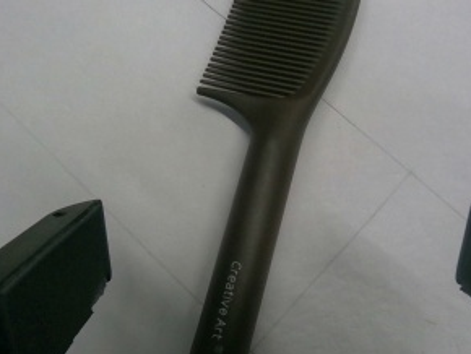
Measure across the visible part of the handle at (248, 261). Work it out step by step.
Physical size ≈ 1.7 cm
Opposite edges: (219, 254), (268, 266)
Size in the image = √((268 - 219)² + (266 - 254)²) = 50 px
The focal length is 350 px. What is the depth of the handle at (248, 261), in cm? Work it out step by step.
Distance = focal length · physical size / size in the image = 350 · 1.7 / 50 = 11.9 cm
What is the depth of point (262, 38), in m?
0.143
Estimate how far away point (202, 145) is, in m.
0.143
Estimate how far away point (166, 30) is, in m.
0.152
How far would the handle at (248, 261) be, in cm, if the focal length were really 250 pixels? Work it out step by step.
Distance = focal length · physical size / size in the image = 250 · 1.7 / 50 = 8.5 cm
